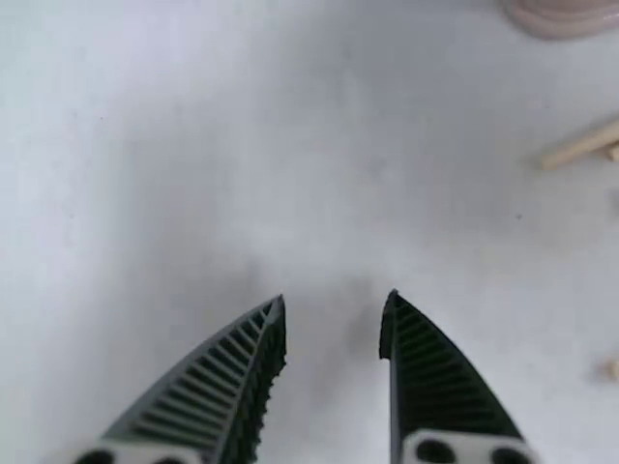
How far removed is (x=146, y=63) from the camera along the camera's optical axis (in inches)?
6.99

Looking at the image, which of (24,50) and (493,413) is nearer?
(493,413)

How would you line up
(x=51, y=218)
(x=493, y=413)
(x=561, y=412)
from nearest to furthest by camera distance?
(x=493, y=413) < (x=561, y=412) < (x=51, y=218)

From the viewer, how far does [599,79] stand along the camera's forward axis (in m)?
0.135

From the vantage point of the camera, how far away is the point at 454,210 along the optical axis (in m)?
0.145

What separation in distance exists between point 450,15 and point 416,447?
0.138m

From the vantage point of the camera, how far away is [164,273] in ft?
0.556

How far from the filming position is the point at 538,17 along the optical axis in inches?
5.27

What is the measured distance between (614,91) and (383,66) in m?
0.072

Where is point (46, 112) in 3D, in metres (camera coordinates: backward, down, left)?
(-0.189, -0.052, 0.113)

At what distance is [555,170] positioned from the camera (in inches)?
5.44

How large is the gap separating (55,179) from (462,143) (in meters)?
0.164

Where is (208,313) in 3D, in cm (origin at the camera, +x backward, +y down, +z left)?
(-16.3, 3.0, 3.8)

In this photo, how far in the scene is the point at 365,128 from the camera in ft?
0.509

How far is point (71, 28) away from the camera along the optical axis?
18.7 cm

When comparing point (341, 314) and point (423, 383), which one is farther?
point (341, 314)

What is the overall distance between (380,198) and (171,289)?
8.6 centimetres

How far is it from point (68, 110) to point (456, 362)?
0.184 metres

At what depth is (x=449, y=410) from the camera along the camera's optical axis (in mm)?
74

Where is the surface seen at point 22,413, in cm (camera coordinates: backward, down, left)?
(-17.7, 7.3, 11.6)

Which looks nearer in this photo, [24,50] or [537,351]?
[537,351]

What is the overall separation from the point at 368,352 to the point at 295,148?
0.077 metres

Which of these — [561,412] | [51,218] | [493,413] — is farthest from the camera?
[51,218]
